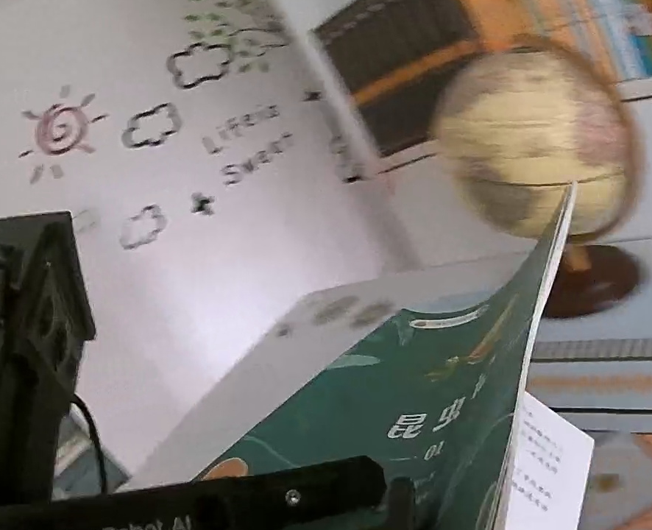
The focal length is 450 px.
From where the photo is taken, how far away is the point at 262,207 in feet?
6.283

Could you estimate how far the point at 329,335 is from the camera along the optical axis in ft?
2.259

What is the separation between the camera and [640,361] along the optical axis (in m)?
0.289

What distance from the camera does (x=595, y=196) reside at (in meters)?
0.332

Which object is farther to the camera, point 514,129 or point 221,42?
point 221,42

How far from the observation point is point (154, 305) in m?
1.572

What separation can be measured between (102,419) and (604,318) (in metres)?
1.534

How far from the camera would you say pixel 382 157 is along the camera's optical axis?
26.49 inches

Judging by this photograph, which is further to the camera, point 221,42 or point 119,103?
point 221,42

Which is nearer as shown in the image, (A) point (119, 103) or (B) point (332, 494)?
(B) point (332, 494)

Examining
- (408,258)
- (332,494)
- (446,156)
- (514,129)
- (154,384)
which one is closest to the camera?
(332,494)

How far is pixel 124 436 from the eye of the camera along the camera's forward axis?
142.1 centimetres

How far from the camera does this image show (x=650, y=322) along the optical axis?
12.56 inches

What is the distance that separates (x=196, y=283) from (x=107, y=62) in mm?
993

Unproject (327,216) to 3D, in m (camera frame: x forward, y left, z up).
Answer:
(2.119, -0.004, 0.228)

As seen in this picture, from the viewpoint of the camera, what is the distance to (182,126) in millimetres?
1732

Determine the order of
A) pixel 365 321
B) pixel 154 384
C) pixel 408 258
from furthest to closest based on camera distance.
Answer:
1. pixel 408 258
2. pixel 154 384
3. pixel 365 321

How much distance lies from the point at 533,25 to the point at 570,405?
449 mm

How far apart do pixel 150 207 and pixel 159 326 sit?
1.437 ft

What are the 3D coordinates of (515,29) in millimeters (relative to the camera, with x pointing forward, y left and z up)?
(482, -210, 311)

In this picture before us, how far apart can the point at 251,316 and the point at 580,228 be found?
1554mm

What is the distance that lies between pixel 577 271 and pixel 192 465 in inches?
21.18

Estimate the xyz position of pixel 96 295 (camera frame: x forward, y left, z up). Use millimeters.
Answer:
(1448, 808, -57)
